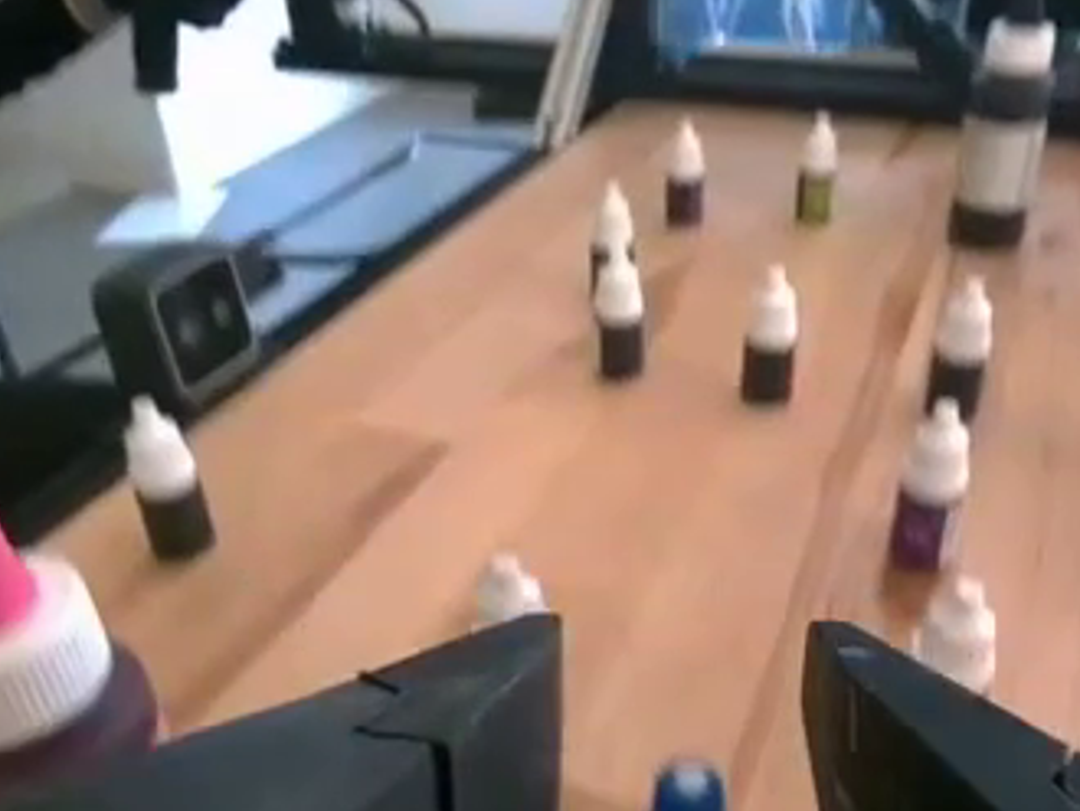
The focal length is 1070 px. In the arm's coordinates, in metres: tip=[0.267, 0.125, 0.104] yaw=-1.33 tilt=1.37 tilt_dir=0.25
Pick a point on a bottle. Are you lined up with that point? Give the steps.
Bottle: at (34, 707)
Going straight down, the gripper lands: below the picture
Offset right in the picture ≈ -0.099 m
Offset up in the picture ≈ 0.036 m
Picture right, in the arm's axes = (cos(yaw), sin(yaw)) = (cos(-1.33), sin(-1.33)) = (0.238, -0.971)
Picture up, in the arm's axes = (-sin(yaw), cos(yaw)) = (0.971, 0.238)
Move = offset right * picture right + offset up * picture up = -0.099 * (0.238, -0.971) + 0.036 * (0.971, 0.238) = (0.011, 0.105) m
Target = tip + move = (0.267, 0.125) + (0.011, 0.105) = (0.278, 0.230) m
Length of the move = sqrt(0.011^2 + 0.105^2) = 0.106 m
Lined up (within 0.02 m)? 0.106 >= 0.02, so no
